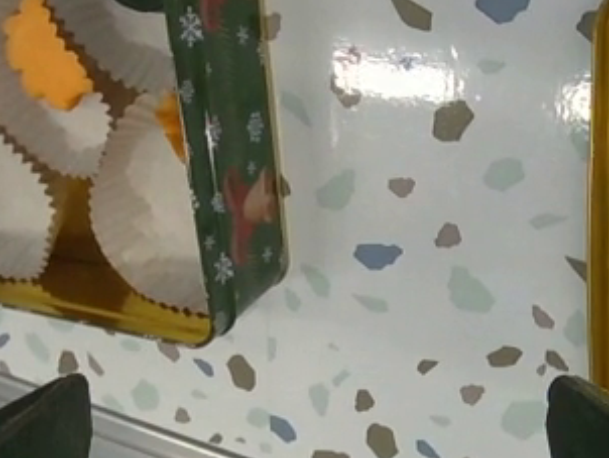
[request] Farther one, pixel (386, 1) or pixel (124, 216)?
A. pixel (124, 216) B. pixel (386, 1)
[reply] A
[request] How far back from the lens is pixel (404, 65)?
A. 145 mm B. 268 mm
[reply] B
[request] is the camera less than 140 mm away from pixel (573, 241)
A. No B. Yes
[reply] A
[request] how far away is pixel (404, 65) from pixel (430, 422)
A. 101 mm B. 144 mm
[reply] B
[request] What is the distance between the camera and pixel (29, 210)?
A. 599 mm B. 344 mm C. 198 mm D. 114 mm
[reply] B
